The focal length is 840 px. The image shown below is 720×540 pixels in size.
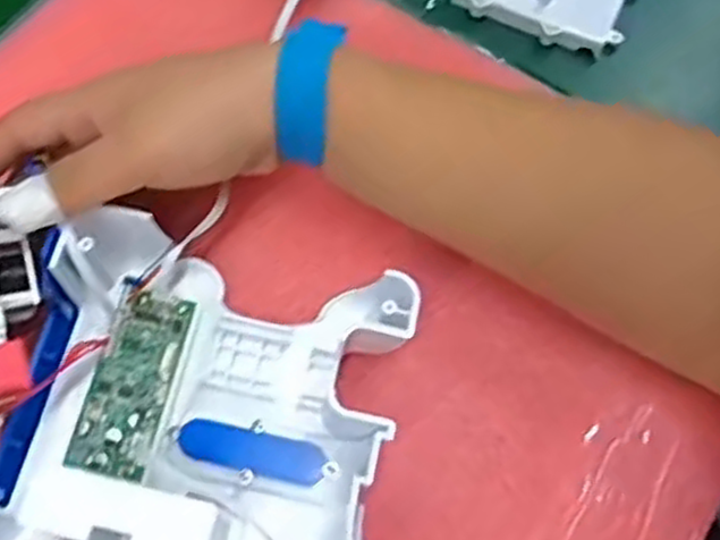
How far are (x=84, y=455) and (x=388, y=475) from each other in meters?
0.115

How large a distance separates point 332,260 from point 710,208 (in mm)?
154

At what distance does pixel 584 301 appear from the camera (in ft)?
1.063

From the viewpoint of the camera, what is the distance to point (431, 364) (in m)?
0.342

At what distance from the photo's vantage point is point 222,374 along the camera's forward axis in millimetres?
320

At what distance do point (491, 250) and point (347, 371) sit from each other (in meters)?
0.074

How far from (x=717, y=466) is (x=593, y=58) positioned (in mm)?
202

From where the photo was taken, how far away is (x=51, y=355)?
12.72 inches

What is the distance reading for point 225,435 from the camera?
12.21 inches

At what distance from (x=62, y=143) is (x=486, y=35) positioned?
220 millimetres

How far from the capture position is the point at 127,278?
1.132 ft

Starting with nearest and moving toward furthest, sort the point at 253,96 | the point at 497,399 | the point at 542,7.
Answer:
the point at 253,96, the point at 497,399, the point at 542,7

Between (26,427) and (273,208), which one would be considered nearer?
(26,427)

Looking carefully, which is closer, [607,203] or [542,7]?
[607,203]

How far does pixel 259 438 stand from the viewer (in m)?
0.312

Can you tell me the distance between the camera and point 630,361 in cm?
34.2

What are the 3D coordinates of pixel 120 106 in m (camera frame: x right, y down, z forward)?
(-0.088, -0.060, 0.303)

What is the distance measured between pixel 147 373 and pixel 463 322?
0.130m

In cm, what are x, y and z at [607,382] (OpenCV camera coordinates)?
(10.0, 4.5, 34.4)

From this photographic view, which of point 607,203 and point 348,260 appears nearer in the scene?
point 607,203

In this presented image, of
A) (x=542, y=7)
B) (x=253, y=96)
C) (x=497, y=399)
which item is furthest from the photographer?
(x=542, y=7)

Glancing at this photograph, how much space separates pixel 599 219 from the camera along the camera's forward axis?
308 millimetres

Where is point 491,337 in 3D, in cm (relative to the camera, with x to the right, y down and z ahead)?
(5.5, 2.8, 35.1)
